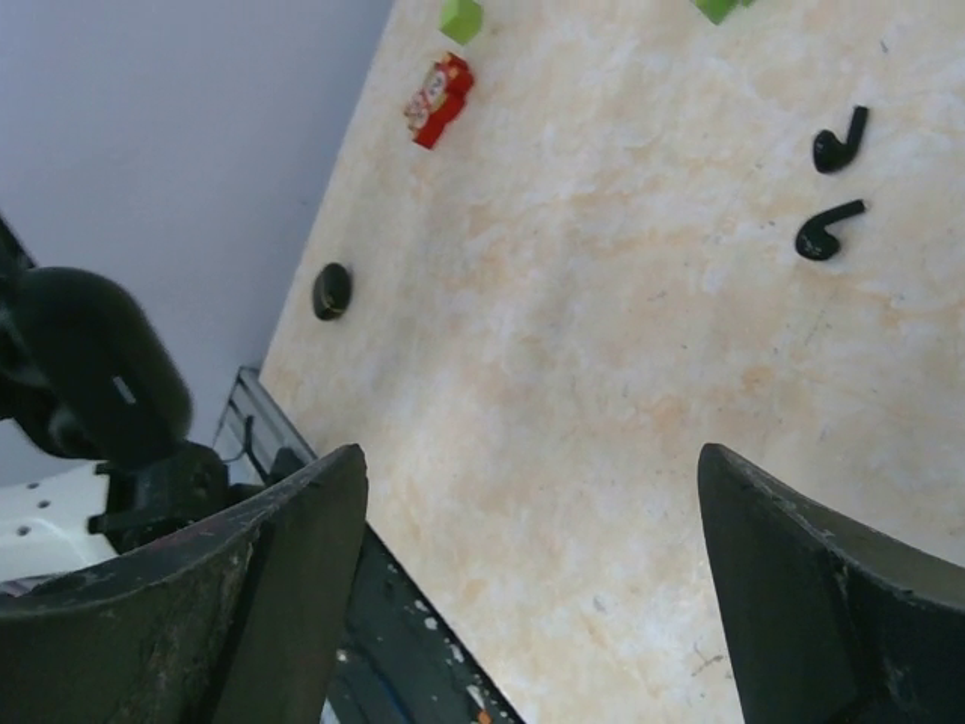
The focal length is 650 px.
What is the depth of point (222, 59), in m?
0.67
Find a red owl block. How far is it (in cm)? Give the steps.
Location: (436, 104)
Opposite edges: (413, 139), (464, 62)
Span in pixels = √((464 − 413)² + (139 − 62)²) = 92 px
Physical span ≈ 7.4 cm
Depth = focal length × physical span / span in pixels = 650 × 7.4 / 92 = 52.3 cm
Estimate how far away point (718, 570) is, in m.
0.13
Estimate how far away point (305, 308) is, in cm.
68.3
